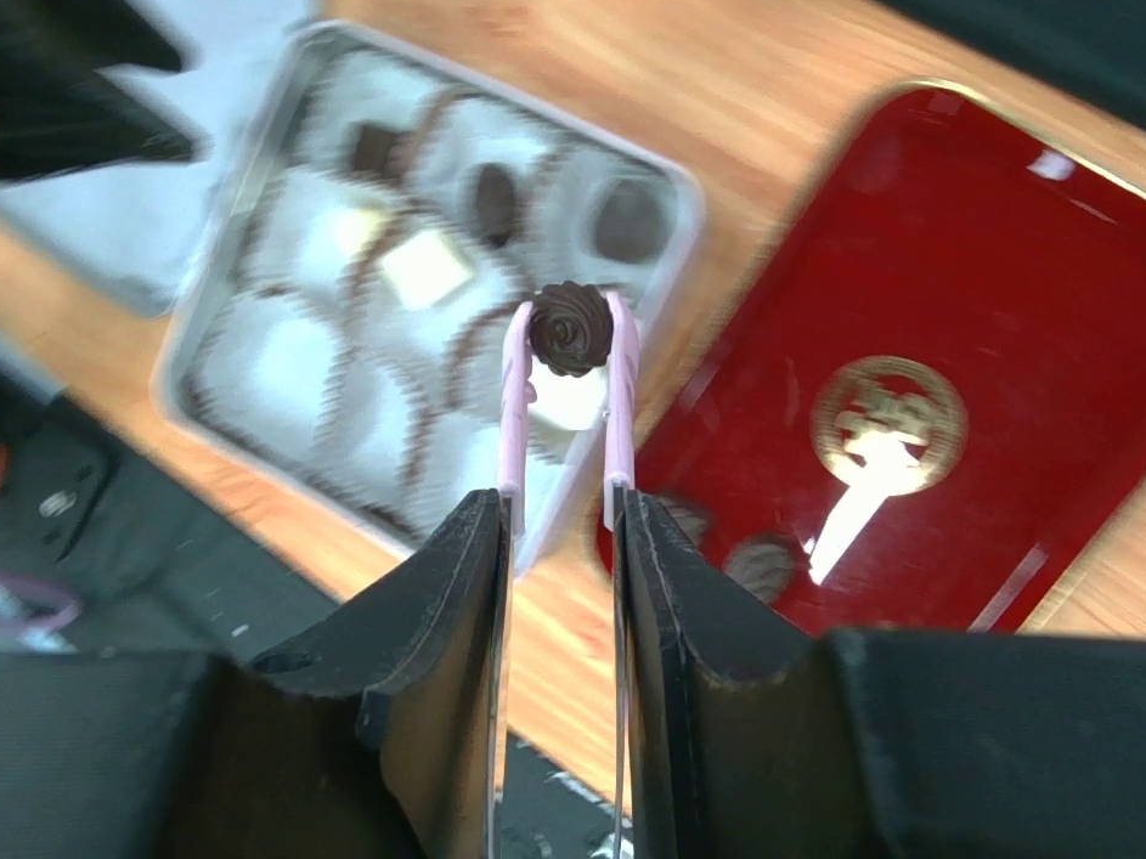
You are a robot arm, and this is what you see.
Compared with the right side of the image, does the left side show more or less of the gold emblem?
less
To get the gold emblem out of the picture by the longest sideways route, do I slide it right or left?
left
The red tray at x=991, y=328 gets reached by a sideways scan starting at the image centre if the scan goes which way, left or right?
right
